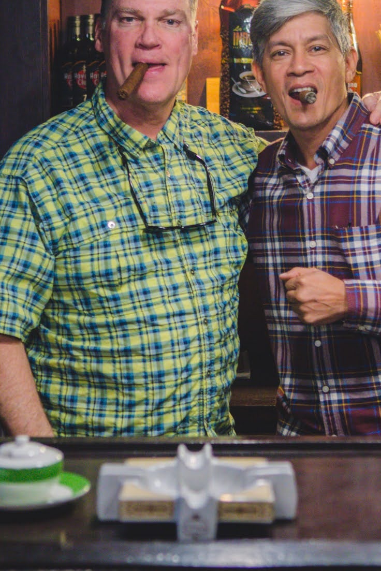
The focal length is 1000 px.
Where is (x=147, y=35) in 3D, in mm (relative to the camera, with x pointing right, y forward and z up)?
(-95, 2224, 556)

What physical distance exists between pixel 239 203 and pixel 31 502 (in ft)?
3.85

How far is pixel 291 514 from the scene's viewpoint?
137 centimetres

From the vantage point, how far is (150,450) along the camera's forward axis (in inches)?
68.5

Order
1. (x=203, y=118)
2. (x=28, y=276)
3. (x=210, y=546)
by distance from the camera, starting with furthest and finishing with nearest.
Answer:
(x=203, y=118)
(x=28, y=276)
(x=210, y=546)

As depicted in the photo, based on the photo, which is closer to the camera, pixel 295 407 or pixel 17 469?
pixel 17 469

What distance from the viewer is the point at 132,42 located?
224 centimetres

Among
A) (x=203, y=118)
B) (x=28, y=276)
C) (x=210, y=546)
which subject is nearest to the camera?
(x=210, y=546)

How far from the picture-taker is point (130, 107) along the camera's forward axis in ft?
7.48

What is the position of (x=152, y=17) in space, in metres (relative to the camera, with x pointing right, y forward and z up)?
(-0.08, 2.24, 0.60)

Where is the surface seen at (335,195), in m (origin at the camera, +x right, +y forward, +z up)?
(0.33, 2.27, 0.21)

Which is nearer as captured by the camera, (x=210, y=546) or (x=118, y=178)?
(x=210, y=546)

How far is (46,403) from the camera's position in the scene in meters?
2.17

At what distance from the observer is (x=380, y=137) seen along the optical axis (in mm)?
2287

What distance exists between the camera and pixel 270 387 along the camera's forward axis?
10.7ft

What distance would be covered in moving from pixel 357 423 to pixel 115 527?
3.09 feet

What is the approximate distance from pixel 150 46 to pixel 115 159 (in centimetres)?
27

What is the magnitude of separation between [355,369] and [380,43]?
161 cm

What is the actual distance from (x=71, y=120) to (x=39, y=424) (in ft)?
2.27

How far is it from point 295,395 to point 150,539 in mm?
989

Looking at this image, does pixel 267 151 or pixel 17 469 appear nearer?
pixel 17 469

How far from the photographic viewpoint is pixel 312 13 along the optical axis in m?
2.24

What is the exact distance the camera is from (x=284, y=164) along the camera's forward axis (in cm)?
236
